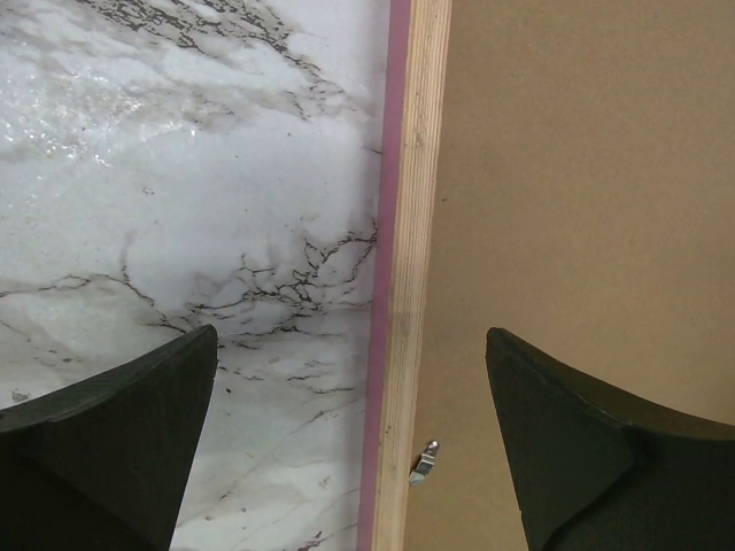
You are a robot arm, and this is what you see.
Comparing pixel 0,326 with pixel 38,471, the object at greater depth is pixel 0,326.
Judging by eye, pixel 47,362 is 15.9 cm from the camera.
The offset in depth of pixel 299,91 relative to pixel 103,414 is 7.7 cm.
The nearer to the camera, of pixel 602,243 and pixel 605,442, is pixel 605,442.
